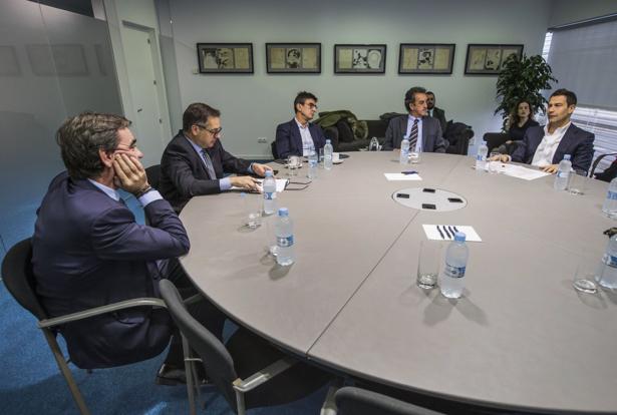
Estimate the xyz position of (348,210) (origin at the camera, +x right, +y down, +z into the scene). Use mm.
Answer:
(235, 15, 2037)

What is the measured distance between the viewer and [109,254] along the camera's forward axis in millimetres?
1302

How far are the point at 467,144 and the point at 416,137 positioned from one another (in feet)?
7.03

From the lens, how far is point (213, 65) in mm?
5996

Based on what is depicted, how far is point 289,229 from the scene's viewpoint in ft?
4.86

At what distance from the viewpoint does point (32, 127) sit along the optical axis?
9.66 feet

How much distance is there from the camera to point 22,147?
285cm

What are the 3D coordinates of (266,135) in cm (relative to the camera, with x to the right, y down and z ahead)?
(-78, -133, 645)

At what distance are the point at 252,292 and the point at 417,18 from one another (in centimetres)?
599

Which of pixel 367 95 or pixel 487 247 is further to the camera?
pixel 367 95

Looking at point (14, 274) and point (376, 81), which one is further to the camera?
point (376, 81)

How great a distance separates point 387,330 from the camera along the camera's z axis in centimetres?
106

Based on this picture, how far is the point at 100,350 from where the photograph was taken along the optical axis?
54.4 inches

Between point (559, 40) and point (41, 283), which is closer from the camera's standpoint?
point (41, 283)

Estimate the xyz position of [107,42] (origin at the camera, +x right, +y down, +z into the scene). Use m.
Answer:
(-2.40, -1.97, 4.16)

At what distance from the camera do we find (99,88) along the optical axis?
401cm

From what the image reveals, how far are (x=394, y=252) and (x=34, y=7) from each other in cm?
365

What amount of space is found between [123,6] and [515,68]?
570cm

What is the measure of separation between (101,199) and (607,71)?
581 cm

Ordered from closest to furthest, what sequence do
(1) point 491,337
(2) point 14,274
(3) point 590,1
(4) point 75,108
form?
(1) point 491,337
(2) point 14,274
(4) point 75,108
(3) point 590,1

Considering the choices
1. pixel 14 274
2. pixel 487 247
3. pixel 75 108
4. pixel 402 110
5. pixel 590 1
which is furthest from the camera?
pixel 402 110

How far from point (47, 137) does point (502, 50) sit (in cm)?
651

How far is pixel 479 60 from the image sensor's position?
5.91 meters
